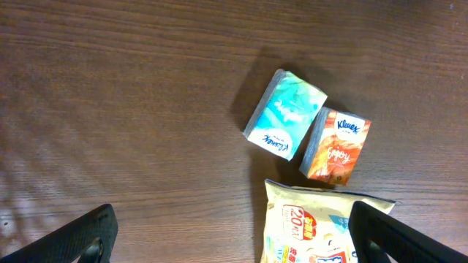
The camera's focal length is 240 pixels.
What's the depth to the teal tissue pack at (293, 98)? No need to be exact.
0.22 metres
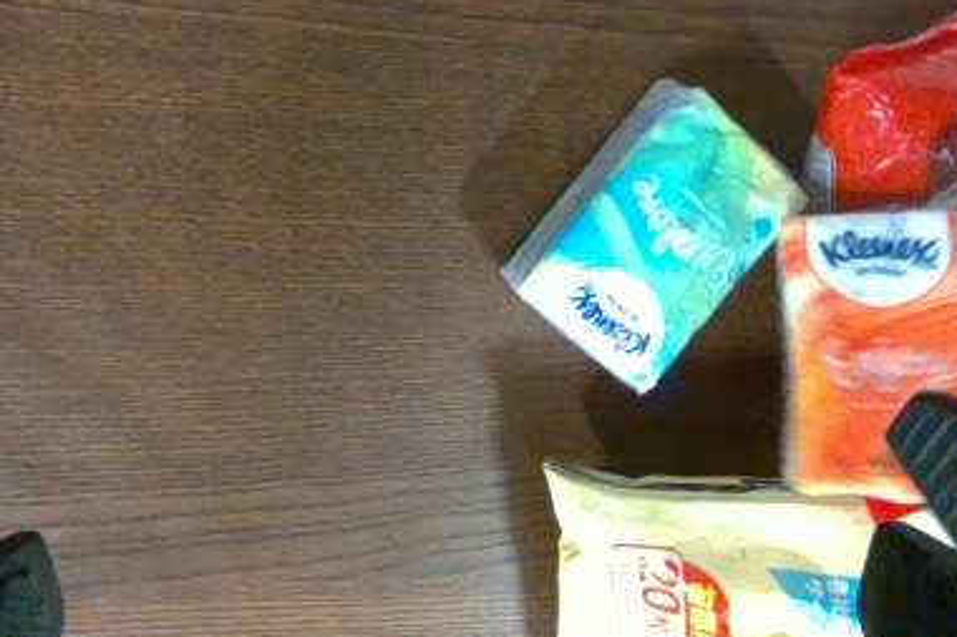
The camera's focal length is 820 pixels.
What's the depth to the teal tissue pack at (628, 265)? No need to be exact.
0.23 metres
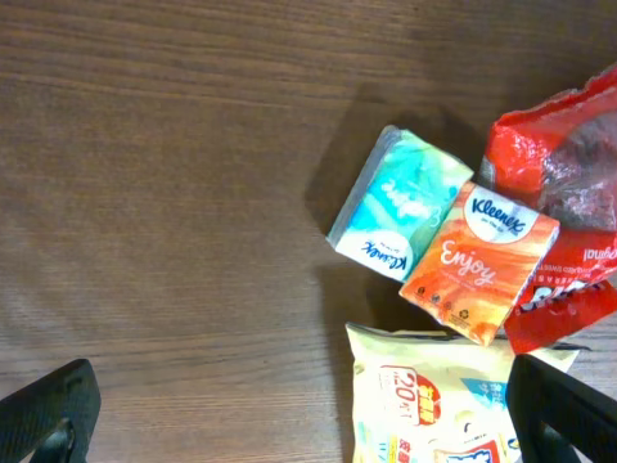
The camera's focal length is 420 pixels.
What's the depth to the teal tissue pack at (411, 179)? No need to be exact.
0.22 metres
